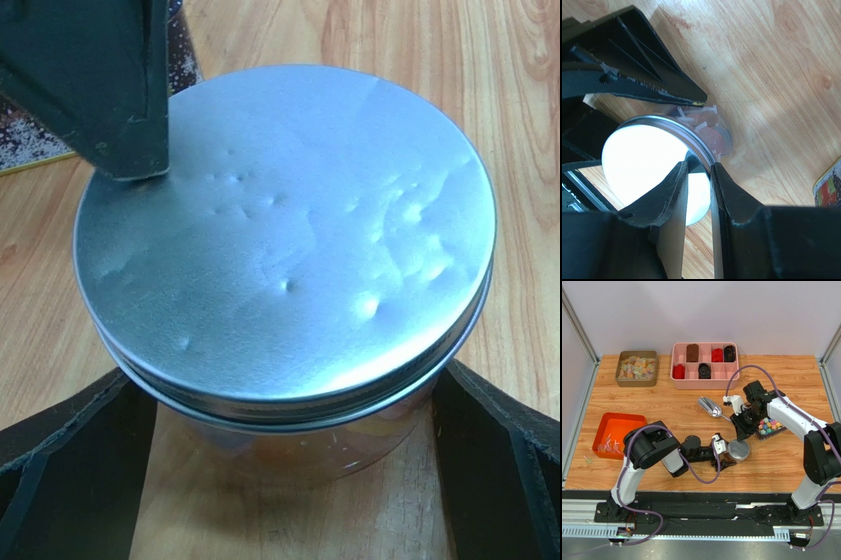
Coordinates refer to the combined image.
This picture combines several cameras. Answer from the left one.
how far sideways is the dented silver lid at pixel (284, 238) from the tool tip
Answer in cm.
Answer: Roughly 0.2 cm left for the dented silver lid at pixel (284, 238).
